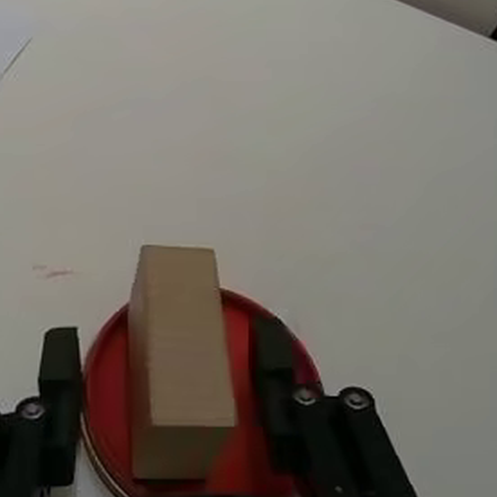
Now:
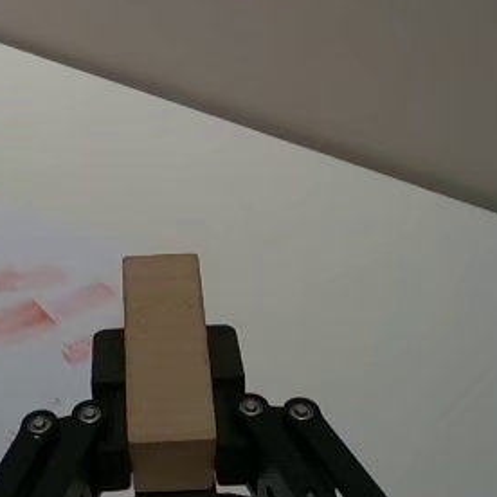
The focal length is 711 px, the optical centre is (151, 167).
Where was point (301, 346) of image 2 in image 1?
[159, 110]
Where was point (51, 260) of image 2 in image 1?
out of view
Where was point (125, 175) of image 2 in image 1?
out of view
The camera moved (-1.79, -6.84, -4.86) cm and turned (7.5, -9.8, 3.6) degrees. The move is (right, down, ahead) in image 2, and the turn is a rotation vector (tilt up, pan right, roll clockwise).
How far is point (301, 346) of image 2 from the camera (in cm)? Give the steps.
Match in image 1: (159, 110)
Lens distortion: small
Corrected for the turn = (159, 110) rotated by (-7.5, 9.8, -3.6) degrees = (281, 199)
Shift in y = 199 − 346 = -147 px
Pixels from centre = 199 − 167 = 32 px
Depth = (focal length × move down − pixels from centre × move ahead) ÷ shift = (711 × (-6.84) − 32 × (-4.86)) ÷ (-147) = (-4863.24 − (-155.52)) ÷ (-147) = -4707.72 ÷ (-147) = 32.0 cm
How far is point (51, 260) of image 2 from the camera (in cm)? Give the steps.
Match in image 1: out of view, so can't triangulate
Depth ≈ 34.1 cm
